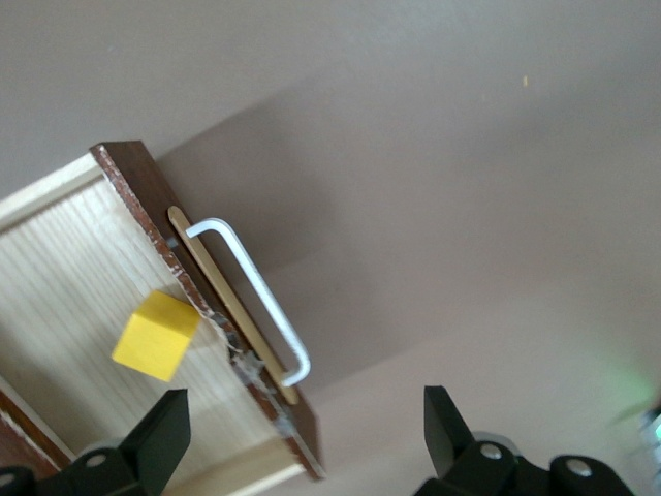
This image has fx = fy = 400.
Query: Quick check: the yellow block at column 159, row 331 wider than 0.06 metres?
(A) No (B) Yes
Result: A
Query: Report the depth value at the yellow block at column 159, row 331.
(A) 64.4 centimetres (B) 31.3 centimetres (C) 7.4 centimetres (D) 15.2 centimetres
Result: B
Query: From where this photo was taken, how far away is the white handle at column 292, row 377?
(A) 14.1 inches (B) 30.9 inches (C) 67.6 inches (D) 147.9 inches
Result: A
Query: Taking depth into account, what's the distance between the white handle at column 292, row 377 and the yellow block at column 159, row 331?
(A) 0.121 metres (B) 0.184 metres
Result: A
